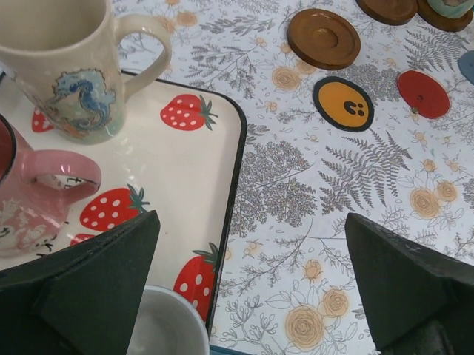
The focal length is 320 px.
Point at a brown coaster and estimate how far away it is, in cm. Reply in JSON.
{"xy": [322, 36], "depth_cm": 46.4}
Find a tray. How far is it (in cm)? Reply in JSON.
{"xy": [169, 166], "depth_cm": 34.3}
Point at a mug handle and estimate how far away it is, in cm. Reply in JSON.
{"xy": [132, 24], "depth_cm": 25.1}
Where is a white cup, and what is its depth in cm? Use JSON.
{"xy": [169, 333], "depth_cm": 27.1}
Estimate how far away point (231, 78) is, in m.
0.409
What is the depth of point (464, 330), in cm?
6.5
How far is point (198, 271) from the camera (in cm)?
30.6
